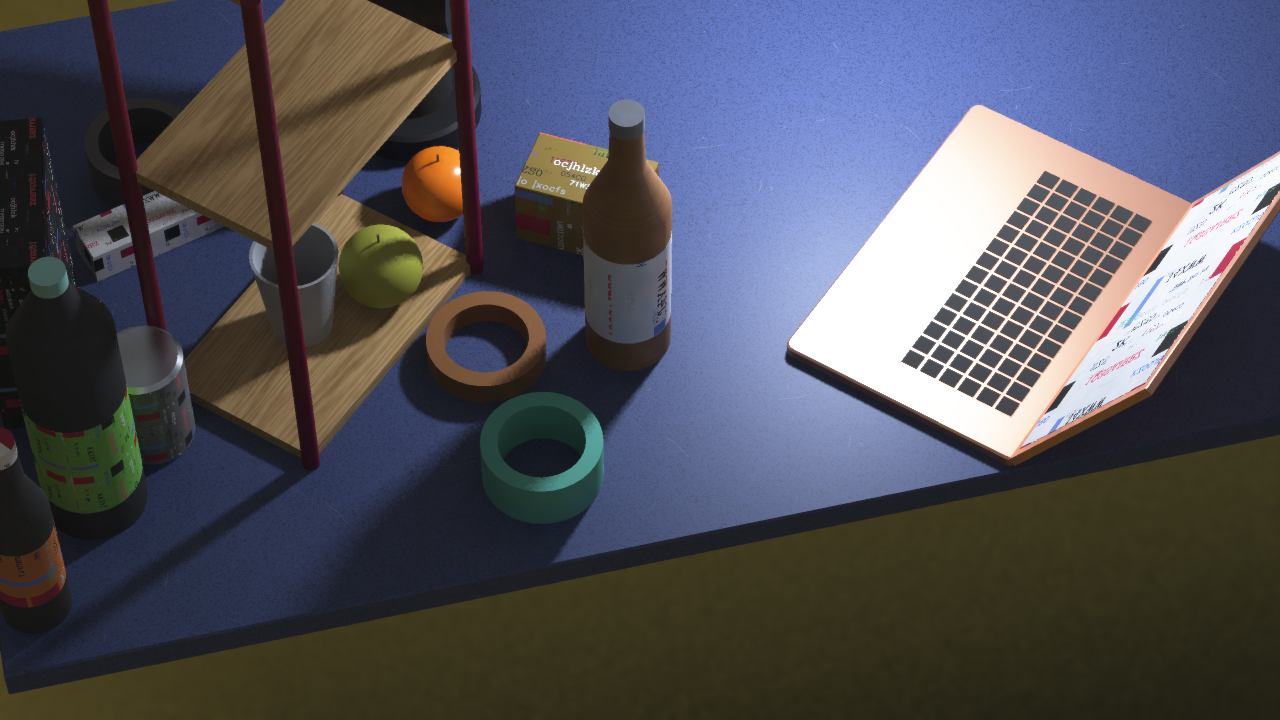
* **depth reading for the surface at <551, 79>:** 327 cm.
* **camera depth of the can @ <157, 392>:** 292 cm.
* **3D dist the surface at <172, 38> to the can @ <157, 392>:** 51 cm.
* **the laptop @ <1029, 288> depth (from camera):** 310 cm.
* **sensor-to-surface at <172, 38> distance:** 330 cm.
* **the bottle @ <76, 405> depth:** 280 cm.
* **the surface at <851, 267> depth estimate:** 312 cm.
